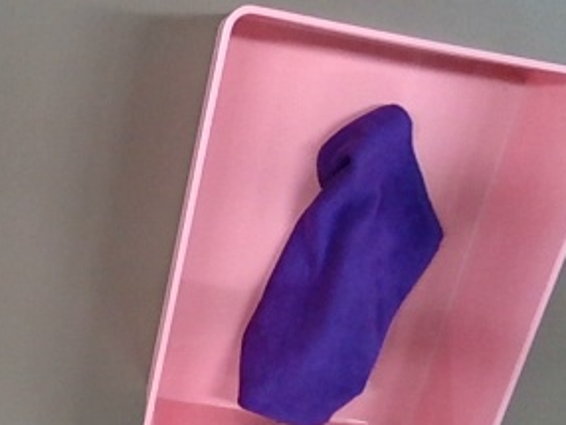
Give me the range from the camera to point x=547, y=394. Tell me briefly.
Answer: Point x=547, y=394 is at a depth of 67.0 cm.
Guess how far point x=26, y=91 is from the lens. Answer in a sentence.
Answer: From the viewpoint of this photo, point x=26, y=91 is 51.2 cm away.
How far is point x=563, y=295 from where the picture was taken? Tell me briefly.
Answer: By my estimate, point x=563, y=295 is 64.2 cm from the camera.
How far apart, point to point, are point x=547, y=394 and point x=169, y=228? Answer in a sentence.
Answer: A straight line from point x=547, y=394 to point x=169, y=228 would be 34.8 cm long.
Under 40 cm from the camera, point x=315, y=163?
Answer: Nope
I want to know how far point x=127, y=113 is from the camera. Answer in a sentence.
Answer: The estimated depth of point x=127, y=113 from the camera is 53.1 cm.
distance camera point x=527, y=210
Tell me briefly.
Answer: Point x=527, y=210 sits 55.4 cm from the camera.
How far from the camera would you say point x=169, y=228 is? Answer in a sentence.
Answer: From the viewpoint of this photo, point x=169, y=228 is 56.3 cm away.
